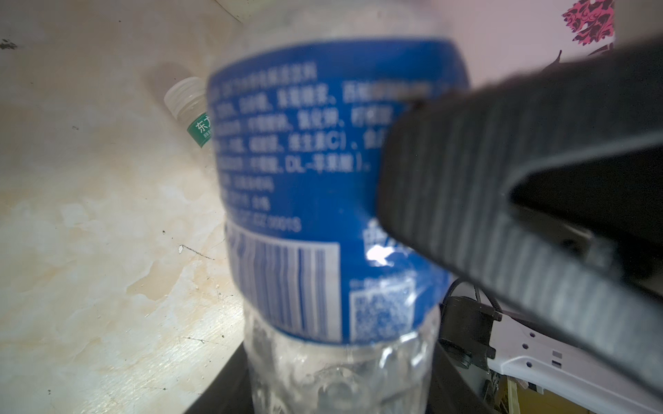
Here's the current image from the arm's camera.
Looking through the camera, the surface at (607, 22) is about 0.359 m away.
Looking at the surface at (597, 28) and the surface at (148, 76), the one further back is the surface at (597, 28).
Looking through the camera, the surface at (64, 248) is about 0.178 m away.
The Euclidean distance from the surface at (148, 76) to the surface at (597, 28) measures 0.629 m.
The surface at (125, 343) sits 0.198 m from the camera.
